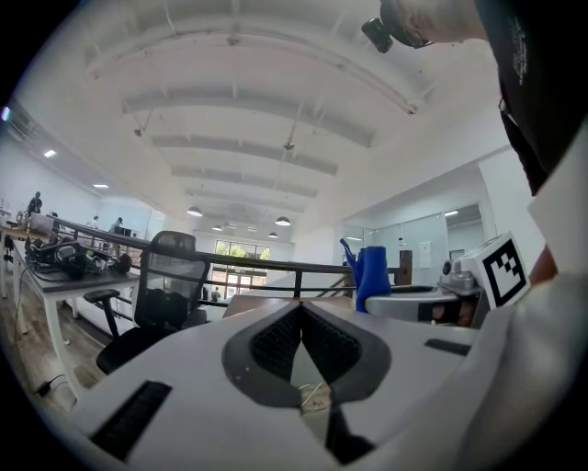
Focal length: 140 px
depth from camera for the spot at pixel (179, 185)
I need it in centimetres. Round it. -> 422
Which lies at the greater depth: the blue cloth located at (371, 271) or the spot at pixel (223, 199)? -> spot at pixel (223, 199)
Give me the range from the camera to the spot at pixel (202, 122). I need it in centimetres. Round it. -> 223
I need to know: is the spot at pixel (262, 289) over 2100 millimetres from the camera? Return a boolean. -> false
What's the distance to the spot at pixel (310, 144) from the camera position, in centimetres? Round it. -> 296
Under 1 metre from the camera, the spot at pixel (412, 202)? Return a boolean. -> false
